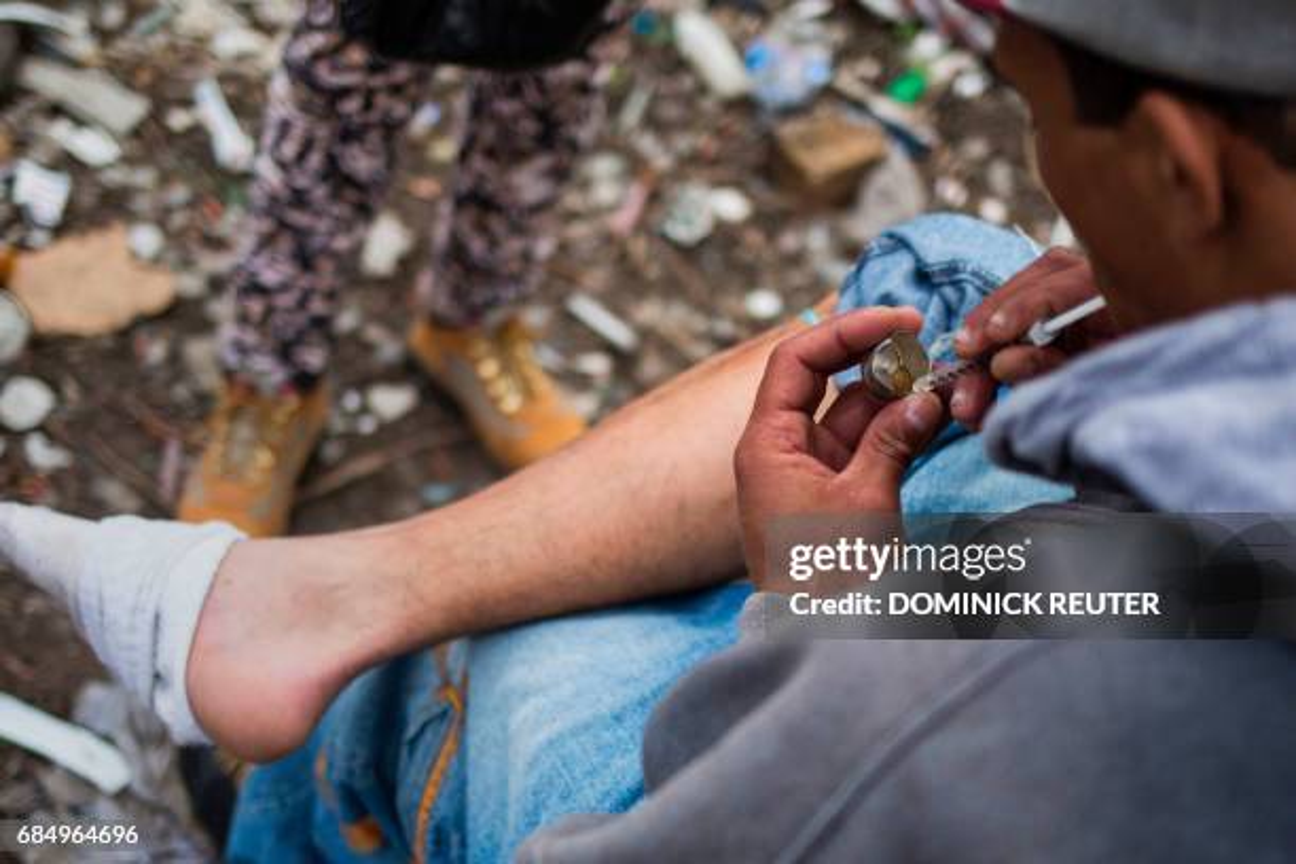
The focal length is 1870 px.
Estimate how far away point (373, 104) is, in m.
1.57
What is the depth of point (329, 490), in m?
1.87
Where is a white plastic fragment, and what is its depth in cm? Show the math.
Position in the image: (87, 94)
Endpoints: (22, 68), (145, 117)
Apparent span = √((145 − 22)² + (117 − 68)²) = 132 px
Physical span ≈ 14.1 cm
Distance from the camera = focal length × physical span ÷ apparent span = 1870 × 14.1 ÷ 132 = 199.8 cm
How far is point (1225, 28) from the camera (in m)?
0.95
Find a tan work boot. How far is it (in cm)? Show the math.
Position in the image: (498, 388)
Endpoints: (420, 322), (562, 445)
Apparent span = √((562 − 420)² + (445 − 322)²) = 188 px
Physical span ≈ 19.2 cm
Distance from the camera = focal length × physical span ÷ apparent span = 1870 × 19.2 ÷ 188 = 191.0 cm
